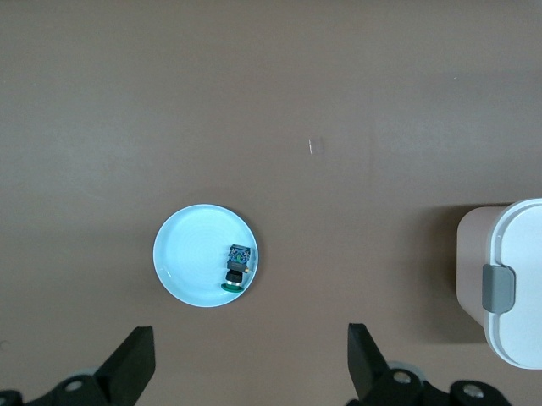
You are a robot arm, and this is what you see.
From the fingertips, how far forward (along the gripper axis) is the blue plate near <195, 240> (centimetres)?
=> Roughly 42.2 cm ahead of the tips.
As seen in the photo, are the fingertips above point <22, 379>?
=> Yes.
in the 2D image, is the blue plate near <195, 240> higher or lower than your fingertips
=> In the 2D image, the blue plate near <195, 240> appears higher than the fingertips.
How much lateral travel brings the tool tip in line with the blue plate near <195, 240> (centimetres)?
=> I'd say 13.1 cm to the left.
